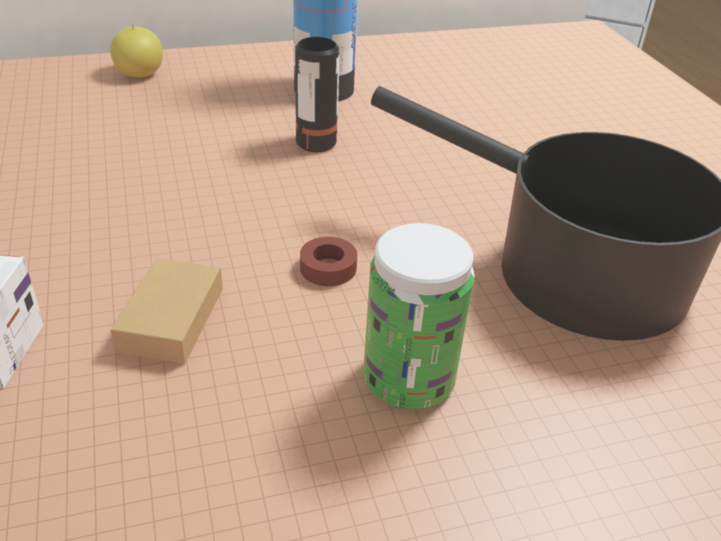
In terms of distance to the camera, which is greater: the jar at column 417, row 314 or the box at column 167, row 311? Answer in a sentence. The box is further.
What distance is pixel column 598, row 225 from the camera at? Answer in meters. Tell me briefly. 0.856 metres, roughly.
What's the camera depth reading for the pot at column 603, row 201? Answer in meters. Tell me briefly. Roughly 0.841 metres from the viewpoint.
